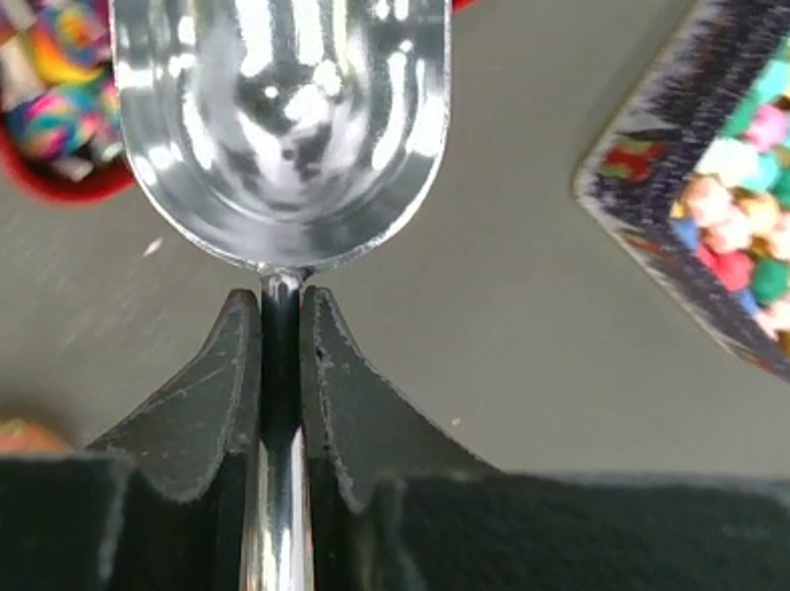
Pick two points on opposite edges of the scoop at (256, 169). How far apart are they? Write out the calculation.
Real span ≈ 5.1 cm
Endpoints: (133, 169), (435, 169)
Span in the image = 435 − 133 = 302 px
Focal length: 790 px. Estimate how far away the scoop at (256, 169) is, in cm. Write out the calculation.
Depth = focal length × real span / span in the image = 790 × 5.1 / 302 = 13.3 cm
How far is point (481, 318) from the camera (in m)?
0.356
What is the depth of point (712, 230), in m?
0.374
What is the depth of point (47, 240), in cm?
27.6
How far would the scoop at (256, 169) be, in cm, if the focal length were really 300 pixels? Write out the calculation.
Depth = focal length × real span / span in the image = 300 × 5.1 / 302 = 5.1 cm
